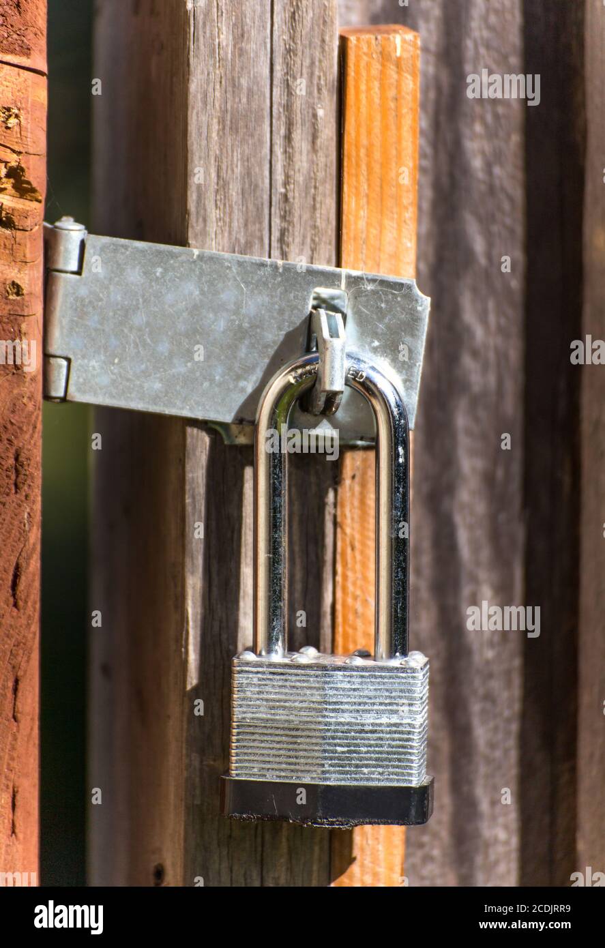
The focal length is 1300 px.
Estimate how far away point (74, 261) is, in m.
0.292
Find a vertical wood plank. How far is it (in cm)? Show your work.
Pixel: (372, 252)
Opposite edges: (359, 882), (385, 26)
Size in the image = sqrt((385 - 359)^2 + (882 - 26)^2) = 856 px
Physical size: about 20.8 cm
Depth = focal length * physical size / size in the image = 1300 * 20.8 / 856 = 31.6 cm
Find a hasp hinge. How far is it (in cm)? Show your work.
Pixel: (214, 329)
Opposite edges: (46, 315), (422, 349)
Size in the image = sqrt((422 - 46)^2 + (349 - 315)^2) = 378 px
Physical size: about 8.7 cm
Depth = focal length * physical size / size in the image = 1300 * 8.7 / 378 = 29.9 cm
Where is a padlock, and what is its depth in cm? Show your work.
Pixel: (313, 694)
Opposite edges: (328, 823), (347, 352)
Size in the image = sqrt((347 - 328)^2 + (823 - 352)^2) = 471 px
Physical size: about 10.4 cm
Depth = focal length * physical size / size in the image = 1300 * 10.4 / 471 = 28.7 cm
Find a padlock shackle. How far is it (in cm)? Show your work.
Pixel: (385, 506)
Opposite edges: (348, 352), (376, 660)
Size in the image = sqrt((376 - 348)^2 + (660 - 352)^2) = 309 px
Physical size: about 6.9 cm
Depth = focal length * physical size / size in the image = 1300 * 6.9 / 309 = 29.0 cm
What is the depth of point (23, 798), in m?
0.272
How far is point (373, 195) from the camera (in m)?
0.316
